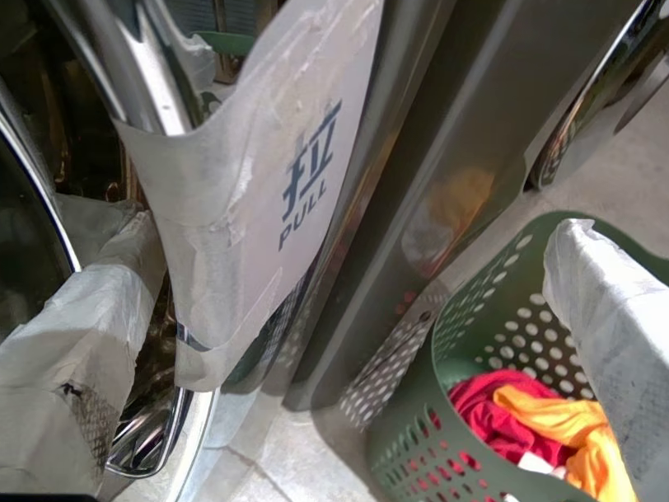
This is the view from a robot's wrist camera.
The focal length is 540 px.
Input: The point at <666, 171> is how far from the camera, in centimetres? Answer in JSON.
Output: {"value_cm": 114.4}
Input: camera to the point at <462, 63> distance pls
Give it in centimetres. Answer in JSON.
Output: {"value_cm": 23.0}
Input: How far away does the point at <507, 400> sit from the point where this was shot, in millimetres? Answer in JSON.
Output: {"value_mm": 556}
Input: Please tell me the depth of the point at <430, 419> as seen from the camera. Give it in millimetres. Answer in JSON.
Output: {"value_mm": 432}
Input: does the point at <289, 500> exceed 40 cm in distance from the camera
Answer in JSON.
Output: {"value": true}
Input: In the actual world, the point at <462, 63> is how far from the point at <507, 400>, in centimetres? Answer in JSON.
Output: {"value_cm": 41.9}
